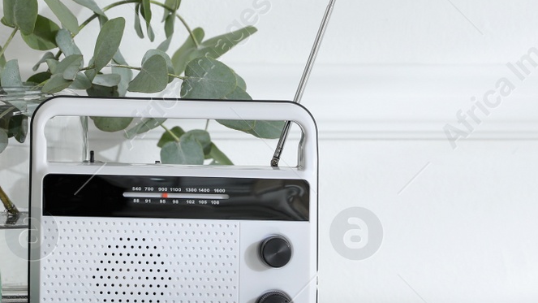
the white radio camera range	739 millimetres.
